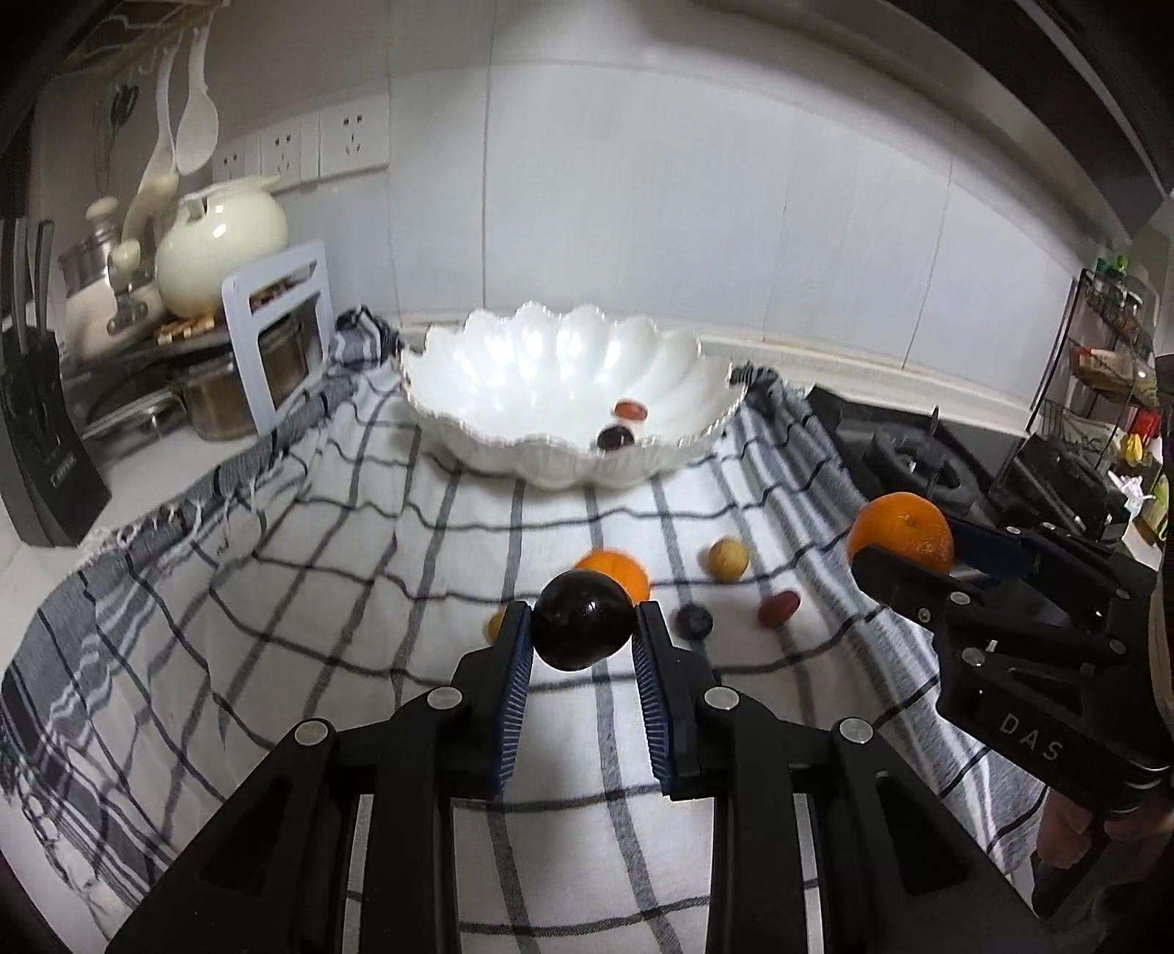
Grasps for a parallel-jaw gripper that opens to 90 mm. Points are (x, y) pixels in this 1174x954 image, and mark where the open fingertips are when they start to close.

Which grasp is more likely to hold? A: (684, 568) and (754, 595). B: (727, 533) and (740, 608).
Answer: B

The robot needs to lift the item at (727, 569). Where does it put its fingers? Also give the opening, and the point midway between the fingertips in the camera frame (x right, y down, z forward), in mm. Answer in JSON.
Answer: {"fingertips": [[692, 553], [759, 581]], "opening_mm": 47, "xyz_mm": [91, 44, 274]}

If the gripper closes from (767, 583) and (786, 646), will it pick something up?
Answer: Yes

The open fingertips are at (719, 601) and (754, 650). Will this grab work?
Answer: No

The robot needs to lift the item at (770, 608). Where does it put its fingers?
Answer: [[763, 590], [792, 638]]

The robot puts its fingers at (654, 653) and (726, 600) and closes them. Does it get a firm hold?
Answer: Yes

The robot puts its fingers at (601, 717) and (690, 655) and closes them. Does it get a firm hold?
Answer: No

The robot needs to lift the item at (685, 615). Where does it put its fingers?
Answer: [[668, 642], [715, 610]]

